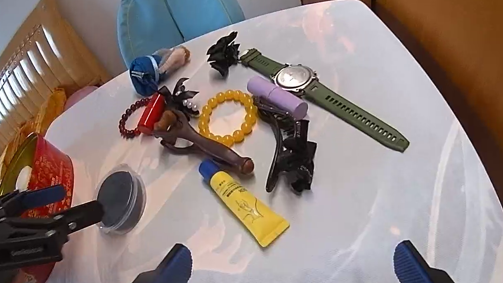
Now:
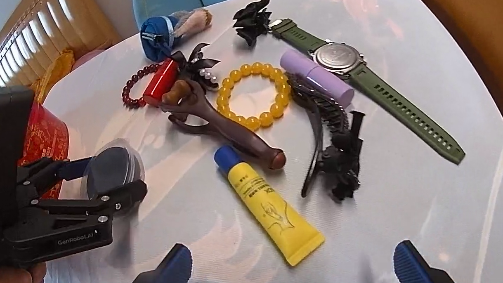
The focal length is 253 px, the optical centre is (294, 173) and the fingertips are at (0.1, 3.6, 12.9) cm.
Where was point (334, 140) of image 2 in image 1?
[284, 143]
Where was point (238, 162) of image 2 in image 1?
[217, 171]
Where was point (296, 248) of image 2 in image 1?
[266, 232]
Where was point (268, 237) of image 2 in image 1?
[244, 227]
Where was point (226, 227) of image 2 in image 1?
[212, 224]
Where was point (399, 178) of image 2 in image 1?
[349, 169]
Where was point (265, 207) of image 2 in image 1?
[239, 203]
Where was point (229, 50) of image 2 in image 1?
[206, 81]
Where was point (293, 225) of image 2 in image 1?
[262, 215]
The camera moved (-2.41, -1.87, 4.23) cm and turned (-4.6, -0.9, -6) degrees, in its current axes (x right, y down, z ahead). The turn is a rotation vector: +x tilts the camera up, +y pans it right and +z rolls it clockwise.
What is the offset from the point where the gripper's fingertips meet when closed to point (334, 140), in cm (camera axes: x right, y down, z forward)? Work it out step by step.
Match in image 1: (284, 143)
Lens distortion: small
With the camera's turn undone = (284, 143) rotated by (4.6, 0.9, 6) degrees = (292, 122)
Shift in x = 292 − 334 = -42 px
Pixels from centre = 292 − 294 = -2 px
Depth = (focal length × move right − pixels from centre × move ahead) / shift = (253 × (-2.41) − (-2) × 4.23) / (-42) = (-609.73 − (-8.46)) / (-42) = -601.27 / (-42) = 14.3 cm
Right of the camera = (x − centre x) × depth / focal length = (334 − 294) × 14.3 / 253 = 2.3 cm
Down from the camera = (y − centre y) × depth / focal length = (140 − 173) × 14.3 / 253 = -1.9 cm
Offset = (right, down, depth) − fingertips = (2.3, -1.9, 14.3) − (0.1, 3.6, 12.9) = (2.2, -5.5, 1.4) cm
Between the fingers? no
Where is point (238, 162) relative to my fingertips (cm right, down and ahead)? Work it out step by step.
Match in image 1: (217, 171)
Lens distortion: small
With the camera's turn undone = (217, 171) rotated by (4.6, 0.9, 6) degrees = (223, 143)
Shift in y = 143 − 162 = -19 px
Pixels from centre = 143 − 173 = -30 px
Depth = (focal length × move down − pixels from centre × move ahead) / shift = (253 × (-1.87) − (-30) × 4.23) / (-19) = (-473.11 − (-126.9)) / (-19) = -346.21 / (-19) = 18.2 cm
Right of the camera = (x − centre x) × depth / focal length = (238 − 294) × 18.2 / 253 = -4.0 cm
Down from the camera = (y − centre y) × depth / focal length = (162 − 173) × 18.2 / 253 = -0.8 cm
Offset = (right, down, depth) − fingertips = (-4.0, -0.8, 18.2) − (0.1, 3.6, 12.9) = (-4.1, -4.4, 5.3) cm
Between the fingers? no
